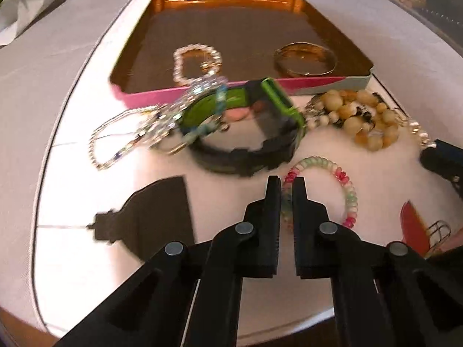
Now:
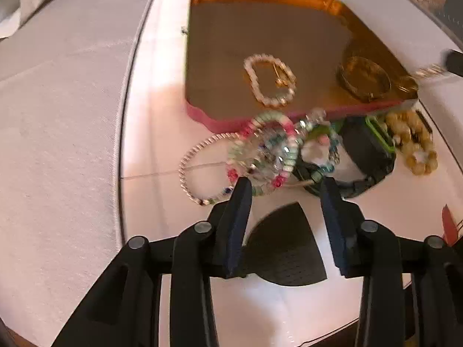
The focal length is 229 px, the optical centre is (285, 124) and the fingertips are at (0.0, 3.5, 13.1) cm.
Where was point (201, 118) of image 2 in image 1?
[119, 96]
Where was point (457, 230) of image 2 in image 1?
[428, 234]
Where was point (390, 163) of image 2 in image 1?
[294, 129]
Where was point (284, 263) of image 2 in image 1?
[152, 235]
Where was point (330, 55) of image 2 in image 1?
[275, 43]
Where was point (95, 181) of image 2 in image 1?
[33, 148]
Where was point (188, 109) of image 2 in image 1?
[112, 91]
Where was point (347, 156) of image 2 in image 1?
[257, 128]
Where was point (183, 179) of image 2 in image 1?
[92, 146]
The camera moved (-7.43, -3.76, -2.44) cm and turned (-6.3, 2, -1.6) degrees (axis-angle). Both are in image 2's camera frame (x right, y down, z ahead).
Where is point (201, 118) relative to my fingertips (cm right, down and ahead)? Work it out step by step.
Same point in image 1: (119, 96)
Lens distortion: too large to triangulate
Depth: about 16.0 cm
Right of the camera: about -6.2 cm
Down from the camera: about -0.4 cm
From the fingertips = (right, down, depth) - fingertips = (-6.2, -0.4, 16.0) - (0.0, 3.5, 13.1) = (-6.2, -3.9, 2.9) cm
Would closing now pinch that exact spot? no
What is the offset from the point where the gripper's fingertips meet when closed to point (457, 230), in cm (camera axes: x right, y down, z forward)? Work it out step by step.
Same point in image 1: (428, 234)
Lens distortion: too large to triangulate
Depth: about 15.8 cm
Right of the camera: about 16.9 cm
Down from the camera: about 10.5 cm
From the fingertips = (right, down, depth) - fingertips = (16.9, 10.5, 15.8) - (0.0, 3.5, 13.1) = (16.9, 7.0, 2.7) cm
Would closing now pinch that exact spot? no
